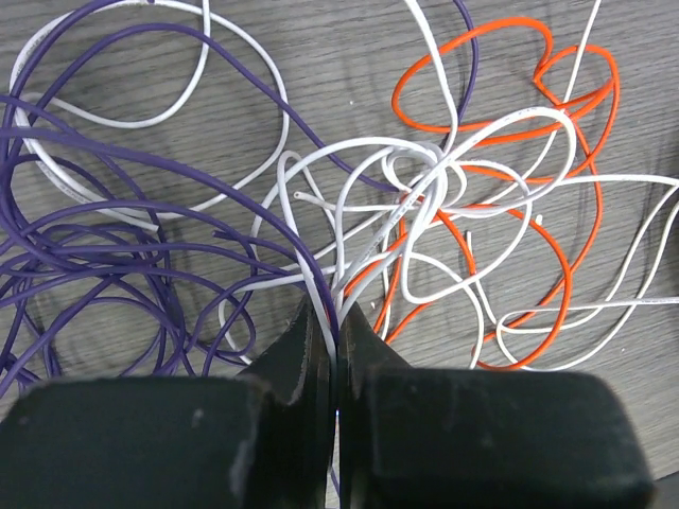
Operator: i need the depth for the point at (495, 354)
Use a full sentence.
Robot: The point at (495, 354) sits 19.3 centimetres from the camera.
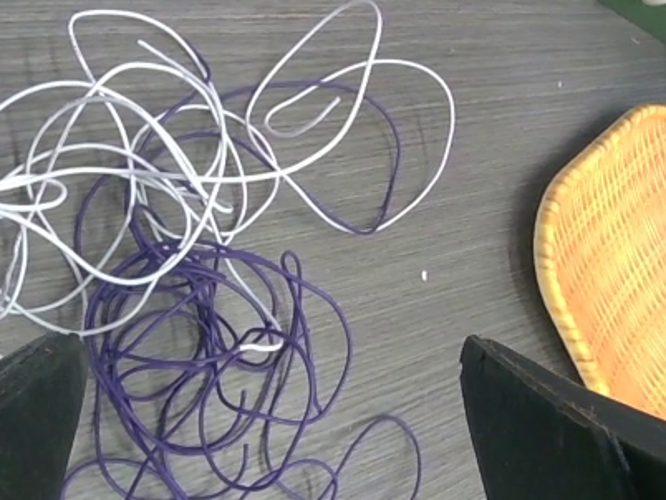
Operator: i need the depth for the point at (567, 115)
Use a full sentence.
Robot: The point at (567, 115) sits 43.2 centimetres from the camera.
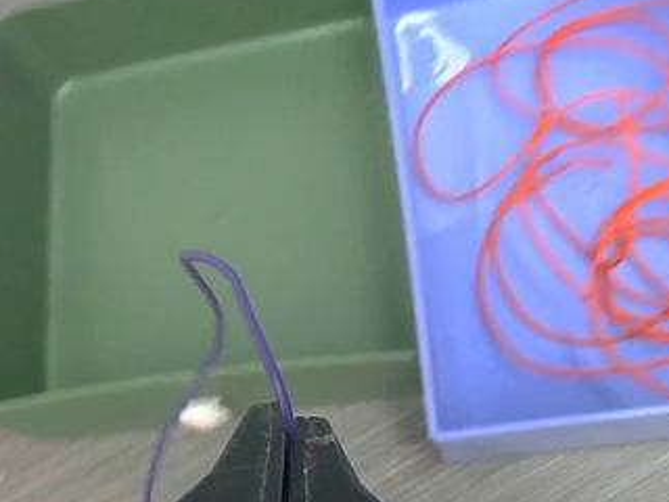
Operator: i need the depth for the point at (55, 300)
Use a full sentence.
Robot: The point at (55, 300) sits 39.3 centimetres from the camera.
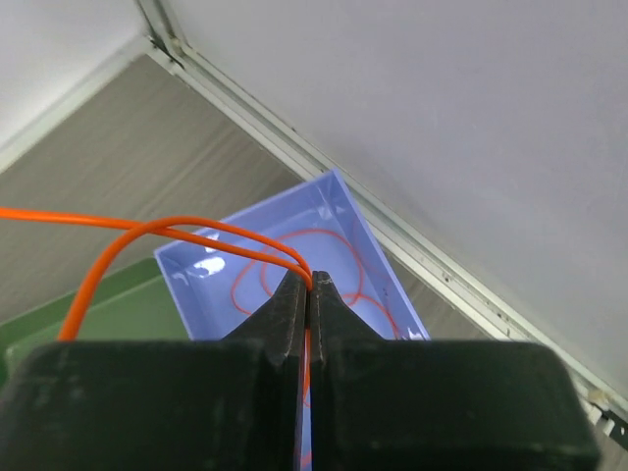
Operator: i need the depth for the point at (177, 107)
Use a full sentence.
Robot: The point at (177, 107) sits 42.6 centimetres from the camera.
